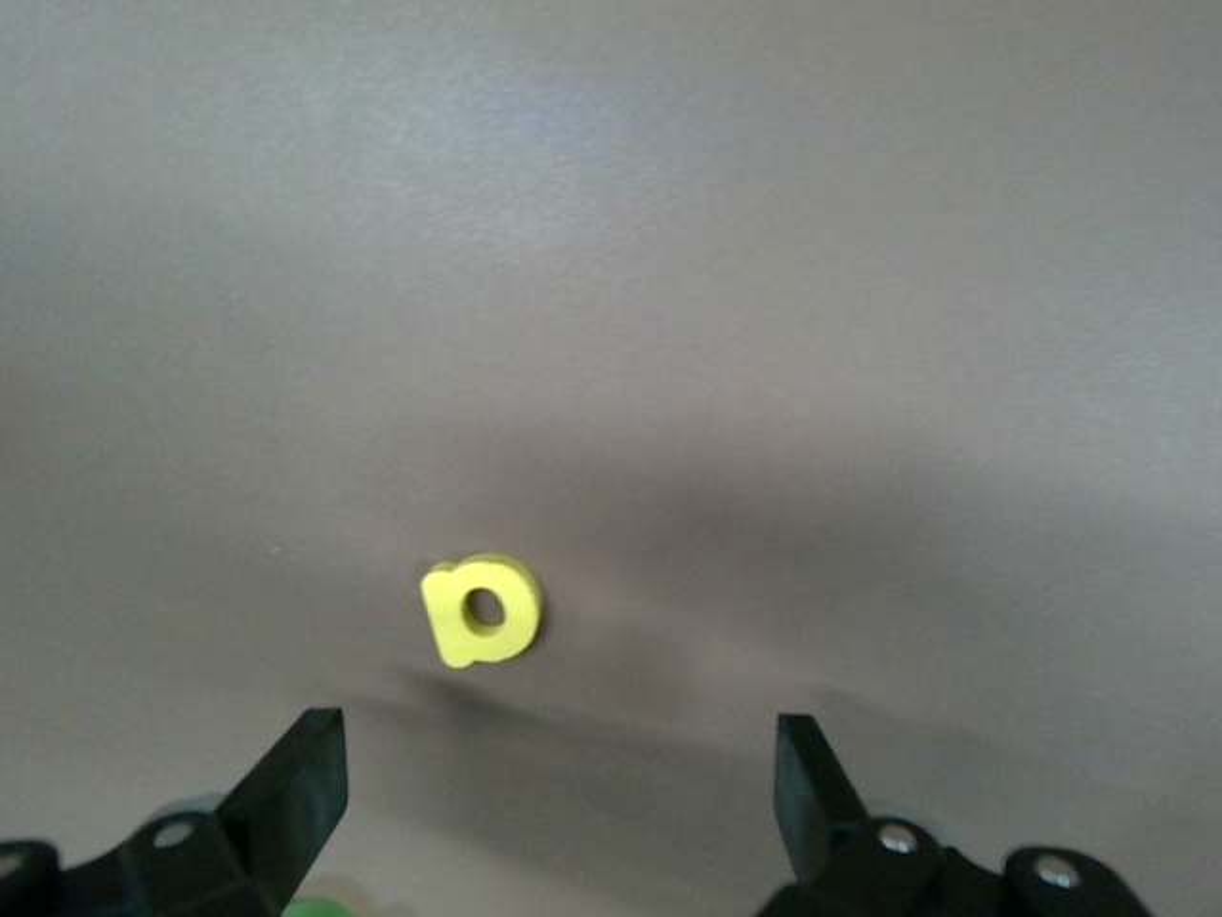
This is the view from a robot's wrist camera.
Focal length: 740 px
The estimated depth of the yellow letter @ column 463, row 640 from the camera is 171 mm.
